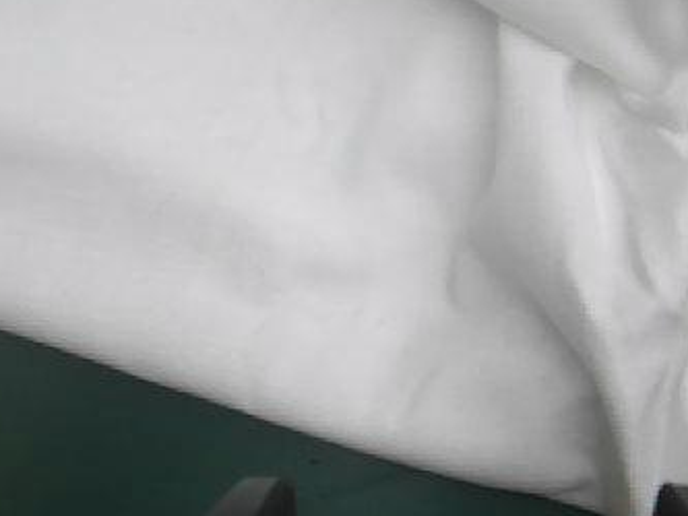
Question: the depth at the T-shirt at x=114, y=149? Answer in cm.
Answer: 25.1 centimetres.

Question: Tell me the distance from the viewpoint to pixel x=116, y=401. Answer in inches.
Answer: 9.6 inches.

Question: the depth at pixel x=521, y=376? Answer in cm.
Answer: 21.8 centimetres.

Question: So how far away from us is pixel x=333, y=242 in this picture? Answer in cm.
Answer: 23.6 centimetres.

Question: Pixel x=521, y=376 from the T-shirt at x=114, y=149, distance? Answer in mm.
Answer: 111 millimetres.

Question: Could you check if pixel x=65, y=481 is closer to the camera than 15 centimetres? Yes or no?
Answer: No.

